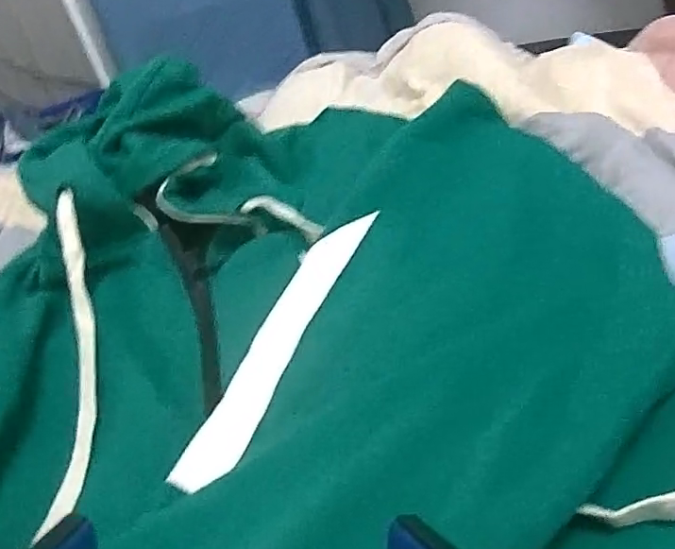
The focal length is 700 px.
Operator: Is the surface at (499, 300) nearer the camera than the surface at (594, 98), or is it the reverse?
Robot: surface at (499, 300)
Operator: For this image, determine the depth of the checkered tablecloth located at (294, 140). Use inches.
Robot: can't see any checkered tablecloth
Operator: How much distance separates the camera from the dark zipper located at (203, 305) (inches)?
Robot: 17.0
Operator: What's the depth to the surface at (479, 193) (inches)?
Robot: 14.6
